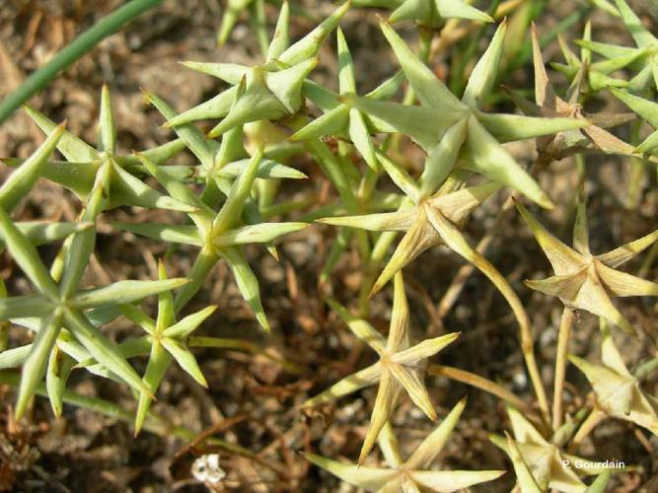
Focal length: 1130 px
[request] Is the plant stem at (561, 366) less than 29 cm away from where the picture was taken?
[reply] yes
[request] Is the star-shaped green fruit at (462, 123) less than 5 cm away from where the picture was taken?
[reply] no
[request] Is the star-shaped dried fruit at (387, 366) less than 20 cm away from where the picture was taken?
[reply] yes
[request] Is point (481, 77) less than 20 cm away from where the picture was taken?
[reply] yes
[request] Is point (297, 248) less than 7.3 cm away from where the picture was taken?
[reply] no
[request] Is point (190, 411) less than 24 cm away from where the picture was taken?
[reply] yes
